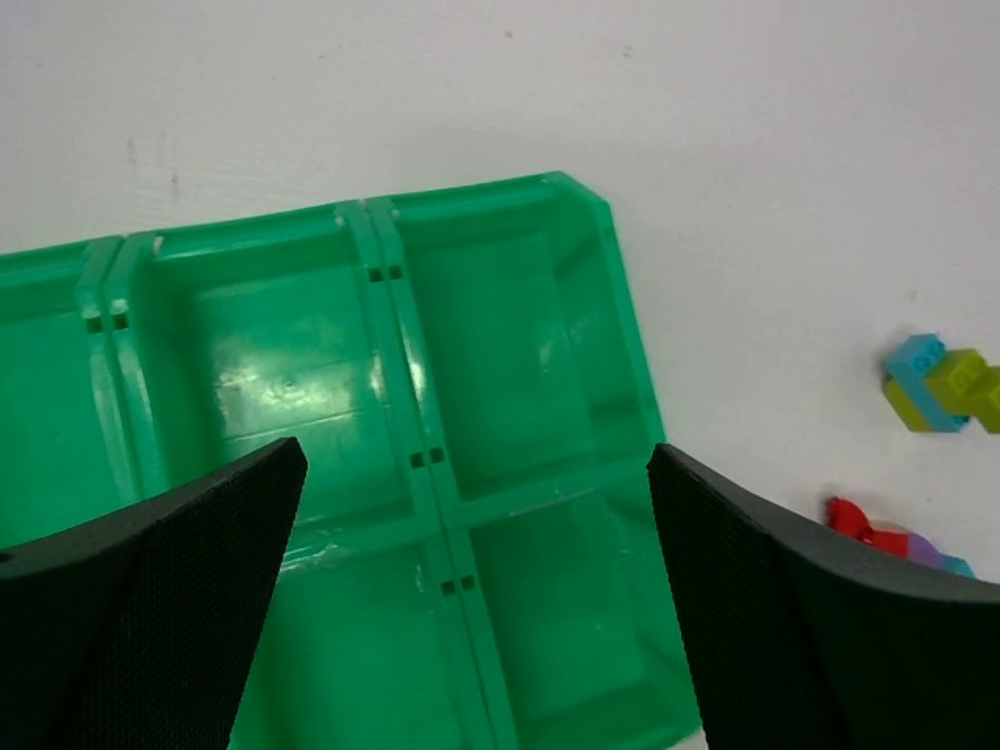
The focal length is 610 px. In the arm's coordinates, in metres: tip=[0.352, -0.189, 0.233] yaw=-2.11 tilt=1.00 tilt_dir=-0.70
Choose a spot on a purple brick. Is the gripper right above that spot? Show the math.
Purple brick: pixel (922, 549)
Going straight down, the gripper lands at: (416, 446)
Gap right in the picture ≈ 0.317 m
Gap up in the picture ≈ -0.062 m
Picture right, in the arm's axes = (cos(yaw), sin(yaw)) = (cos(-2.11), sin(-2.11)) = (-0.513, -0.858)
Picture up, in the arm's axes = (-sin(yaw), cos(yaw)) = (0.858, -0.513)
Move = gap right × picture right + gap up × picture up = 0.317 × (-0.513, -0.858) + (-0.062) × (0.858, -0.513) = (-0.216, -0.240) m
Target = tip + move = (0.352, -0.189) + (-0.216, -0.240) = (0.136, -0.429) m
Length of the move = √((-0.216)² + (-0.240)²) = 0.323 m
Lined up (within 0.02 m)? 0.323 ≥ 0.02, so no
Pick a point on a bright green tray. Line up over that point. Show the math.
Bright green tray: pixel (410, 391)
Going straight down, the gripper lands at: (416, 446)
Gap right in the picture ≈ -0.004 m
Gap up in the picture ≈ 0.026 m
Picture right, in the arm's axes = (cos(yaw), sin(yaw)) = (cos(-2.11), sin(-2.11)) = (-0.513, -0.858)
Picture up, in the arm's axes = (-sin(yaw), cos(yaw)) = (0.858, -0.513)
Move = gap right × picture right + gap up × picture up = -0.004 × (-0.513, -0.858) + 0.026 × (0.858, -0.513) = (0.024, -0.010) m
Target = tip + move = (0.352, -0.189) + (0.024, -0.010) = (0.376, -0.199) m
Length of the move = √(0.024² + (-0.010)²) = 0.026 m
Already lined up (within 0.02 m)? 0.026 ≥ 0.02, so no
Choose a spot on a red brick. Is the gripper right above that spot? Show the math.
Red brick: pixel (860, 524)
Going straight down, the gripper lands at: (416, 446)
Gap right in the picture ≈ 0.294 m
Gap up in the picture ≈ -0.049 m
Picture right, in the arm's axes = (cos(yaw), sin(yaw)) = (cos(-2.11), sin(-2.11)) = (-0.513, -0.858)
Picture up, in the arm's axes = (-sin(yaw), cos(yaw)) = (0.858, -0.513)
Move = gap right × picture right + gap up × picture up = 0.294 × (-0.513, -0.858) + (-0.049) × (0.858, -0.513) = (-0.193, -0.227) m
Target = tip + move = (0.352, -0.189) + (-0.193, -0.227) = (0.159, -0.416) m
Length of the move = √((-0.193)² + (-0.227)²) = 0.298 m
Lined up (within 0.02 m)? 0.298 ≥ 0.02, so no
